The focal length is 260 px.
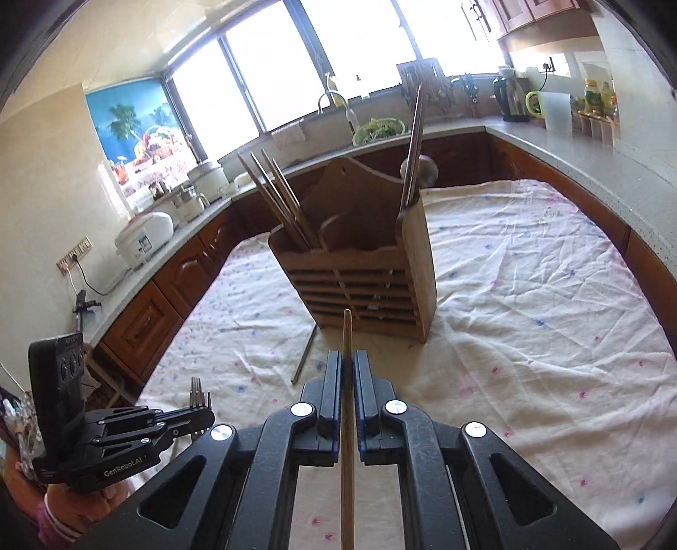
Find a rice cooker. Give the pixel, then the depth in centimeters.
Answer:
(143,241), 101.6 centimeters

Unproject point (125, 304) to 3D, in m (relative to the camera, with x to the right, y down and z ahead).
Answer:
(-0.862, 0.054, 0.758)

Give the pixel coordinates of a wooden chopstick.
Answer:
(347, 338)

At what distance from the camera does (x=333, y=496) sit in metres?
0.167

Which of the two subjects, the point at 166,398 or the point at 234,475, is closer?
the point at 234,475

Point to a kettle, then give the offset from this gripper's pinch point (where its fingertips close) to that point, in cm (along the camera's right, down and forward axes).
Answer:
[512,99], offset (77.9, -92.2, 63.4)

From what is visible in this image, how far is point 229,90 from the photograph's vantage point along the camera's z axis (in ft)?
5.005

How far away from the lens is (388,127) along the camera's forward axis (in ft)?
3.963

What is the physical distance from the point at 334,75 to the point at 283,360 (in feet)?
6.282

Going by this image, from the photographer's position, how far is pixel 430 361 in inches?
9.47

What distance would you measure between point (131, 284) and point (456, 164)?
5.104 ft

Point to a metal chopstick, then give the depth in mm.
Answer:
(301, 361), 299 mm

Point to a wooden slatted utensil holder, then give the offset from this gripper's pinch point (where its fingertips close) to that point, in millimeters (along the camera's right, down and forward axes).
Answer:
(363, 279), offset (17, -47, 108)

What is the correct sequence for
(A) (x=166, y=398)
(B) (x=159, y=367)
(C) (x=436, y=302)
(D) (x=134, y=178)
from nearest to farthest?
1. (C) (x=436, y=302)
2. (A) (x=166, y=398)
3. (B) (x=159, y=367)
4. (D) (x=134, y=178)

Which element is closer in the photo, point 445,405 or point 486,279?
point 445,405

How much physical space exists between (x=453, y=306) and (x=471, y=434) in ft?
0.769

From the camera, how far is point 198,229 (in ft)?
3.851

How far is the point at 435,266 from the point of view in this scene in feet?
1.135

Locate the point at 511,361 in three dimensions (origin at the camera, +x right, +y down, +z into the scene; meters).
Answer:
(0.156, 0.066, 0.201)

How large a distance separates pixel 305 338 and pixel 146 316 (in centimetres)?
94.4

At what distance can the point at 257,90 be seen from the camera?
60.64 inches

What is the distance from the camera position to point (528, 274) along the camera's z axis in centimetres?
26.8
